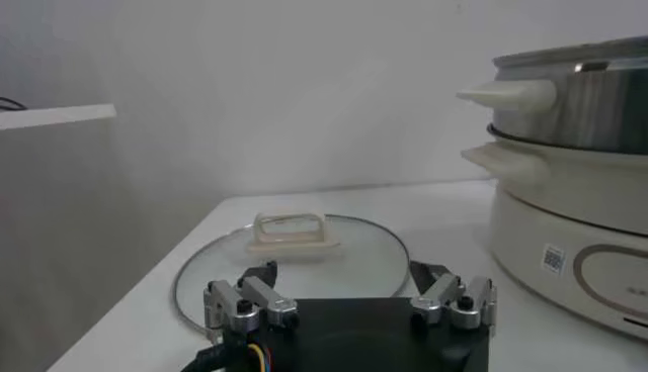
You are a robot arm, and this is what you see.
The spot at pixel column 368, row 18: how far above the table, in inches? 12.5 in
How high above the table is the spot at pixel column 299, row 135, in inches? 4.8 in
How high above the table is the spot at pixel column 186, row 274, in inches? 0.0 in
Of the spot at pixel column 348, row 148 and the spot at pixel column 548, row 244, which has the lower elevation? the spot at pixel column 548, row 244
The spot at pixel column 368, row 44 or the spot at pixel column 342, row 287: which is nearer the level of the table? the spot at pixel column 342, row 287
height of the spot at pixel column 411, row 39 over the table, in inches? 10.9 in
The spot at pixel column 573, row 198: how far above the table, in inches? 4.2 in
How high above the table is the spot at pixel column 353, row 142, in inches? 3.8 in
